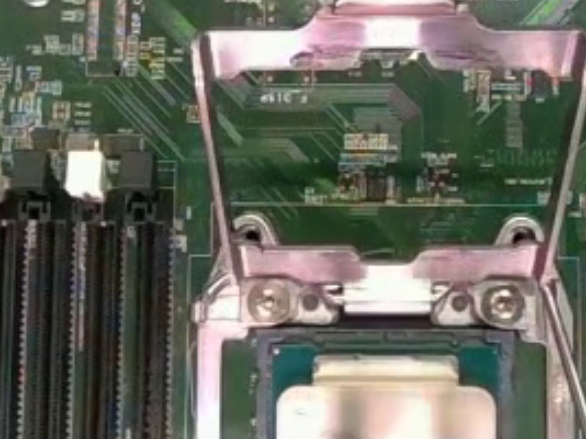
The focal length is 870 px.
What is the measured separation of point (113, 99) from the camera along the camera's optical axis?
184mm

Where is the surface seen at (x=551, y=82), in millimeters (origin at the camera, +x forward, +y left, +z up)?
(177, -54, 29)

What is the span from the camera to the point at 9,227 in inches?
7.14

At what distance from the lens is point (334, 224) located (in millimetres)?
181

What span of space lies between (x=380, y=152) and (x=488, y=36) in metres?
0.033

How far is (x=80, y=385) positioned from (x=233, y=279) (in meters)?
0.038

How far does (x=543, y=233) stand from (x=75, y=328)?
0.319 ft

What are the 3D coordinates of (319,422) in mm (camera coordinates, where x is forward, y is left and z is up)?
(172, -5, -39)

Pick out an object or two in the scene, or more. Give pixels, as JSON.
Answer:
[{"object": "cpu cover", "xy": [308, 44]}]

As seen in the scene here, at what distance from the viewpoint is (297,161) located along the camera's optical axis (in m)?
0.181

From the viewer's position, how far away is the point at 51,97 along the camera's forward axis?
185mm

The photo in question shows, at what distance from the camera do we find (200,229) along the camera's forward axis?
0.183 metres

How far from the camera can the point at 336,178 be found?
18.1 cm

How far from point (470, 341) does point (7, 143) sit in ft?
0.340

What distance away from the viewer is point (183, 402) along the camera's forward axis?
7.16 inches
